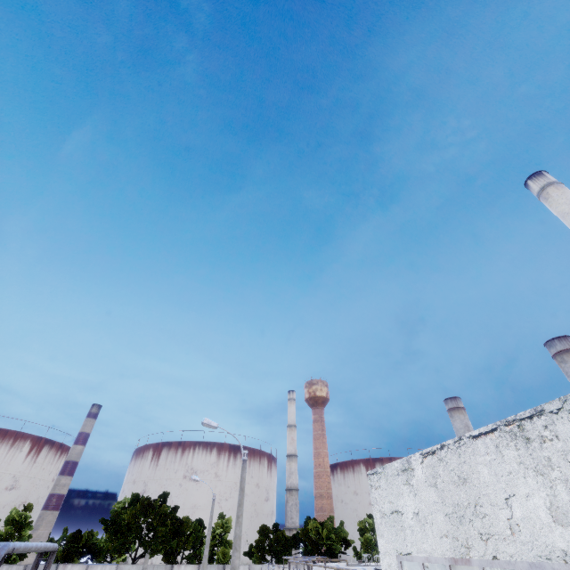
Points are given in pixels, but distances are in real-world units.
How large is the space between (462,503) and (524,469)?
95.9 inches

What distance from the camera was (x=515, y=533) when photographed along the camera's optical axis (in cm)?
694

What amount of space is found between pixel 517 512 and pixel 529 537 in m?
0.46

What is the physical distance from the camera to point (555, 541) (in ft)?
20.2

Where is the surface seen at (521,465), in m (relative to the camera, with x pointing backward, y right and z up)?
(-7.09, 5.88, -4.48)

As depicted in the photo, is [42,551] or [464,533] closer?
[464,533]

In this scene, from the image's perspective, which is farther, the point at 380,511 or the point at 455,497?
the point at 380,511

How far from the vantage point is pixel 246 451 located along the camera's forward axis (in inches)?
568

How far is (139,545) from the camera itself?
3338 cm

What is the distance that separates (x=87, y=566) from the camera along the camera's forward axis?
99.5ft

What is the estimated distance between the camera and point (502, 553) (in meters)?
7.12

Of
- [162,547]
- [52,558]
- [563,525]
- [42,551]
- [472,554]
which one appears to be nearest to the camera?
[563,525]

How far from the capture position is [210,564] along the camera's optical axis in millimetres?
35750

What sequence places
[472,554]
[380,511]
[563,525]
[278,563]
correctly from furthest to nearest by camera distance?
[278,563]
[380,511]
[472,554]
[563,525]

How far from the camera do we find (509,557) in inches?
274

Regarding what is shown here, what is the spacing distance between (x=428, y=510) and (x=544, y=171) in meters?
33.6

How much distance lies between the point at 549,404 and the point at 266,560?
4672 cm

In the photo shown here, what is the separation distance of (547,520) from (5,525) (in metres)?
50.9

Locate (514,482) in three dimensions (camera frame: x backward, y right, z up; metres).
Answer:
(-7.17, 5.77, -4.96)

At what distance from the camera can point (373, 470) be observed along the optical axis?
12.8 metres

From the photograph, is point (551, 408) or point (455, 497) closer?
point (551, 408)

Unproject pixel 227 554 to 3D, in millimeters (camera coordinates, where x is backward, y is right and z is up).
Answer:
(-35469, -7149, -33529)

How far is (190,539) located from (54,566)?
14825 millimetres
